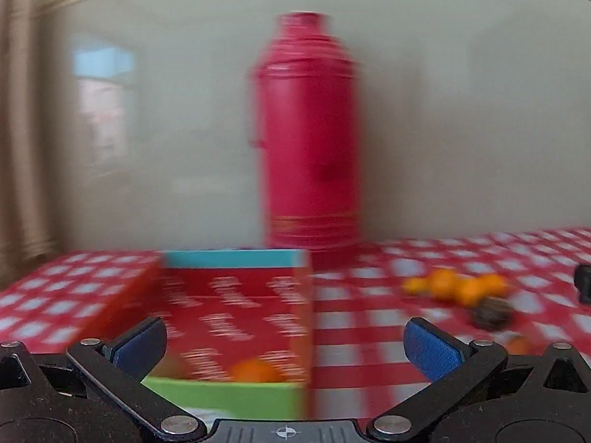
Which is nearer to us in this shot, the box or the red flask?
the box
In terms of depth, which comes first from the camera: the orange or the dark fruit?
the orange
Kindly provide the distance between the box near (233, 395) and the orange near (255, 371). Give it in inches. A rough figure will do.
2 in
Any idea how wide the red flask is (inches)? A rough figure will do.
6 in
